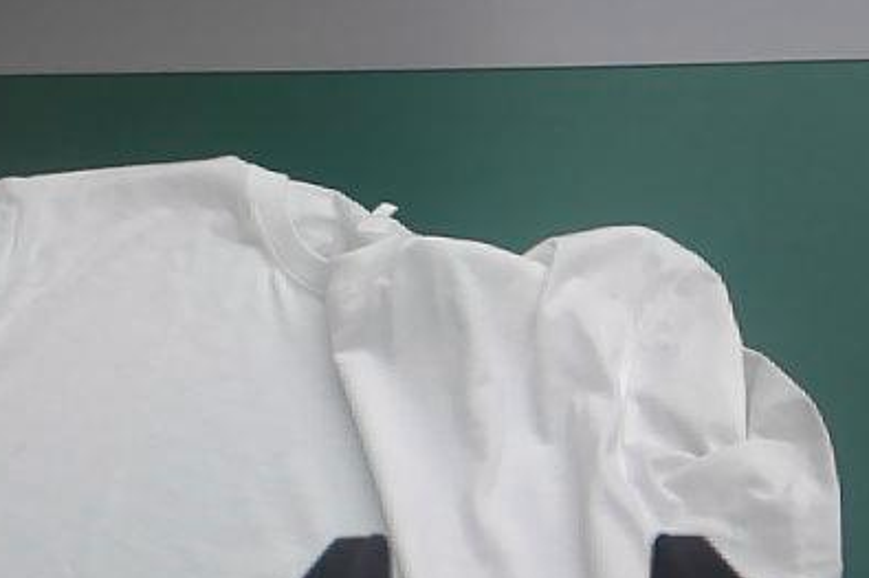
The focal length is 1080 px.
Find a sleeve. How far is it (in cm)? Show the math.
Location: (729, 456)
Endpoints: (622, 425), (822, 418)
Span in the image = sqrt((822 - 622)**2 + (425 - 418)**2) = 200 px
Physical span ~ 10.3 cm
Distance from the camera = focal length * physical span / span in the image = 1080 * 10.3 / 200 = 55.6 cm
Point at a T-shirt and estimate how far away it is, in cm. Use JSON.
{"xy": [102, 412], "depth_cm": 59.0}
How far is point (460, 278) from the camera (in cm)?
60.4
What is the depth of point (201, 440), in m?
0.580
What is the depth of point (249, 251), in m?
0.656
